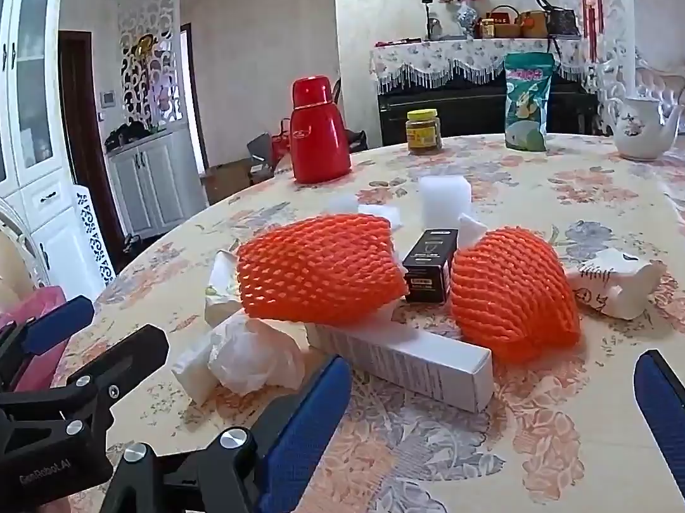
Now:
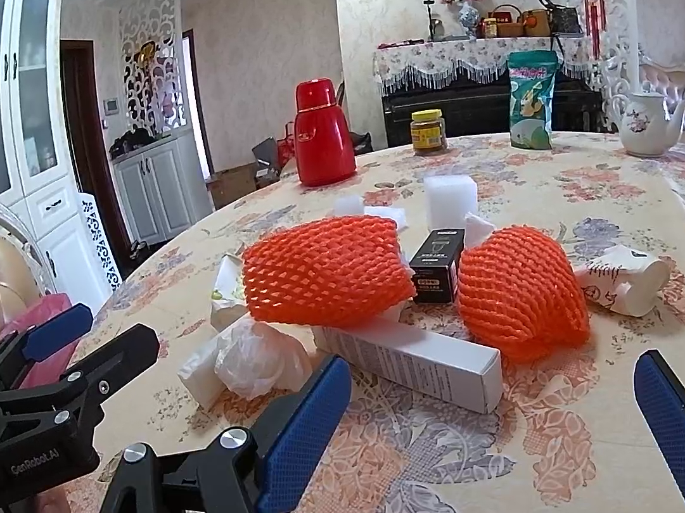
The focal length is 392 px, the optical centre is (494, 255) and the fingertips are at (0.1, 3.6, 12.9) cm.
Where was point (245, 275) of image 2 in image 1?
[240, 271]
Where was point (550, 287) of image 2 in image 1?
[541, 289]
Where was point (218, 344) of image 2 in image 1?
[212, 340]
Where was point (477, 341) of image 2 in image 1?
[469, 341]
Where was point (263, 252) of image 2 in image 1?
[258, 249]
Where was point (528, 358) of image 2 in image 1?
[519, 358]
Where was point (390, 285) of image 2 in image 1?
[383, 284]
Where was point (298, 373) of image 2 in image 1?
[290, 370]
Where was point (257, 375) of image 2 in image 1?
[251, 371]
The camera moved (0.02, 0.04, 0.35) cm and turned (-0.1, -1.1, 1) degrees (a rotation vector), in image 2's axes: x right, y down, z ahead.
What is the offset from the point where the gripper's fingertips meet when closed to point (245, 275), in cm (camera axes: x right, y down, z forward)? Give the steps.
Match in image 1: (240, 271)
Lens distortion: too large to triangulate
Estimated depth ≈ 22.8 cm
Right of the camera ≈ -17.0 cm
Down from the camera ≈ 1.3 cm
Offset = (right, down, depth) - fingertips = (-17.0, 1.3, 22.8) - (0.1, 3.6, 12.9) = (-17.1, -2.3, 9.9) cm
Between the fingers? no
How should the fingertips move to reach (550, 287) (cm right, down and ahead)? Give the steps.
Match in image 1: (541, 289)
Lens distortion: small
With the camera's turn undone = (541, 289) rotated by (0.1, 1.1, -1) degrees = (549, 288)
Disparity in x = 549 - 550 = -1 px, too small to triangulate
Estimated depth ≈ 27.6 cm
Right of the camera = (x - centre x) × depth / focal length = (550 - 494) × 27.6 / 392 = 3.9 cm
Down from the camera = (y - centre y) × depth / focal length = (287 - 255) × 27.6 / 392 = 2.3 cm
Offset = (right, down, depth) - fingertips = (3.9, 2.3, 27.6) - (0.1, 3.6, 12.9) = (3.8, -1.3, 14.7) cm
Between the fingers? no
